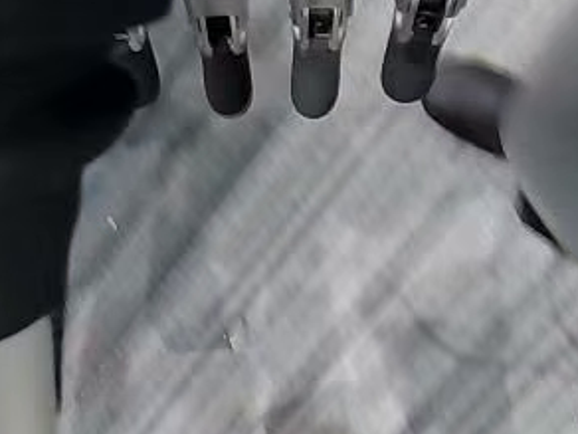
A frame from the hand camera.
Question: Compute the depth difference, the spot at (505, 415) minus the spot at (76, 141). Give it in m. Format: JSON
Answer: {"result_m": 0.499}

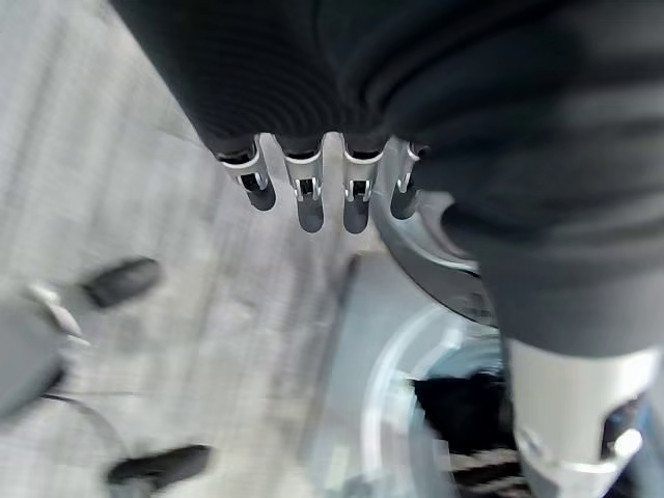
Question: Compute the depth difference, the spot at (88, 215) minus the spot at (386, 24). Give it in m. Format: JSON
Answer: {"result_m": 0.438}

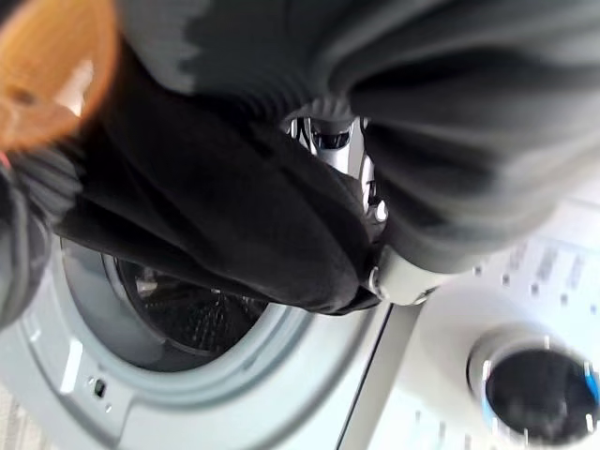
Question: Compute the depth difference, the spot at (146, 382) minus the spot at (292, 112). Give it in m. Format: JSON
Answer: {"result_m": 0.204}

